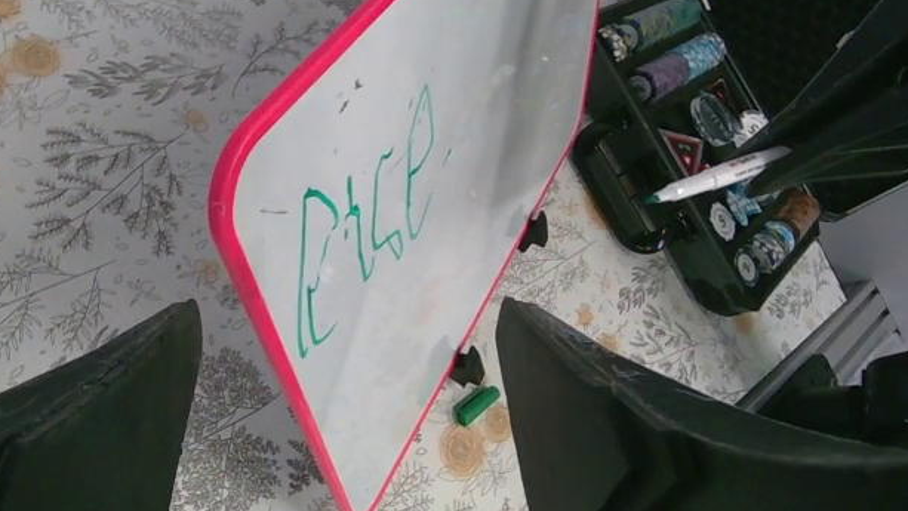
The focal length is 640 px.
How far off is the whiteboard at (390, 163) from the hand's fingertips?
a: 12 cm
b: 25 cm
a: 12 cm
Compared with the jaws, is the marker at (733, 171) on the left or the right?
a: left
b: right
b: right
Along the gripper's pointing direction, would the marker at (733, 171) lie beyond a 30 cm advance?
a: No
b: Yes
a: No
